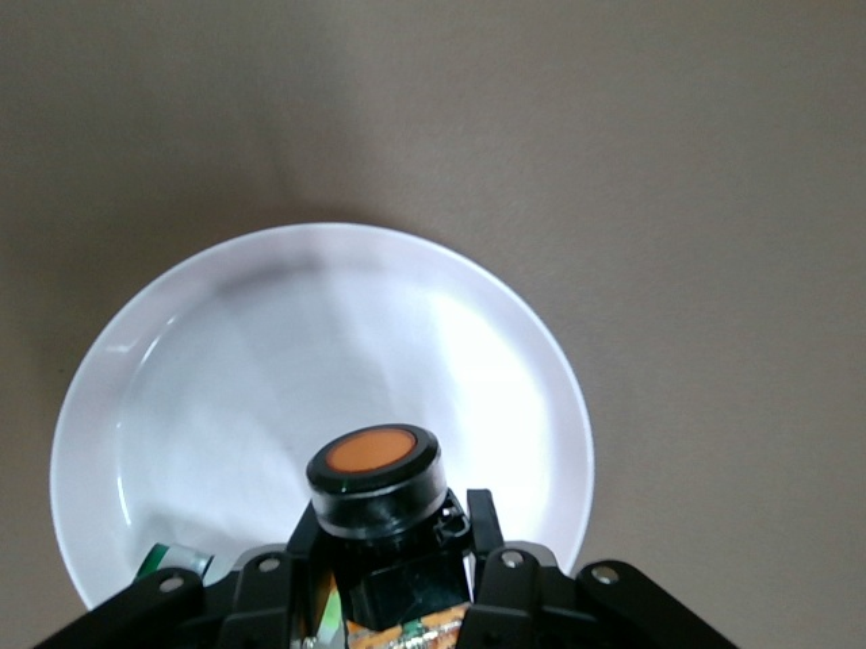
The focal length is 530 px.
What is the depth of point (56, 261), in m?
0.174
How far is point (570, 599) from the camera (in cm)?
10.8
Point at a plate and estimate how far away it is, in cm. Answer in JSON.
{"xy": [292, 337], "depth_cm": 18.2}
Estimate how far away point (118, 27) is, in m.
0.165
